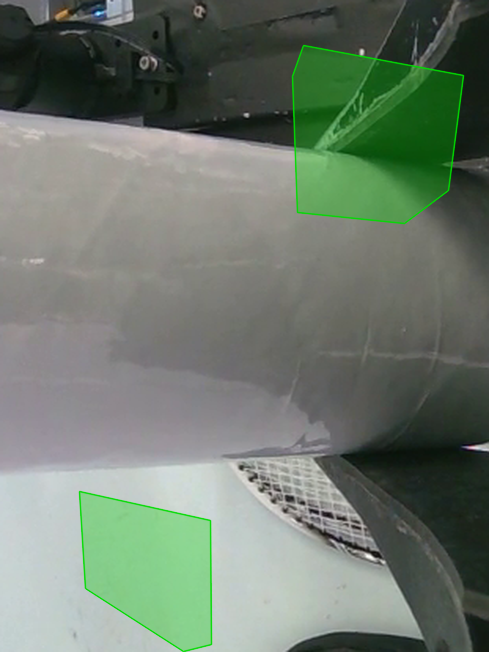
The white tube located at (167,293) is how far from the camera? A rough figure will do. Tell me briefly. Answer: Close to 9 centimeters.
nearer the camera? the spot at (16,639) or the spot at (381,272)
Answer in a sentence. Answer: It looks like the spot at (381,272) is nearer.
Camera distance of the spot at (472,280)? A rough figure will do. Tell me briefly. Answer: Roughly 10 centimeters.
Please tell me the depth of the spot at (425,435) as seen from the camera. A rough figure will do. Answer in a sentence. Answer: That's 11 centimeters.
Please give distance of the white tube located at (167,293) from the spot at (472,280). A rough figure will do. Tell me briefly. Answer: Around 5 centimeters, point to point.
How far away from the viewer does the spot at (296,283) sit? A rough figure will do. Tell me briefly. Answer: Maybe 9 centimeters.
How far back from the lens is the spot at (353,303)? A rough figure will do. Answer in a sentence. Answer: The spot at (353,303) sits about 10 centimeters away.
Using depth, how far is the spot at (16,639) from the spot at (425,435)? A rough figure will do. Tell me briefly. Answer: About 76 centimeters, straight-line.
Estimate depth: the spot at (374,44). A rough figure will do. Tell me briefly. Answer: Approximately 35 centimeters.
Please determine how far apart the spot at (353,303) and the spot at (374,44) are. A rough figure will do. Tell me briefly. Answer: Approximately 31 centimeters.
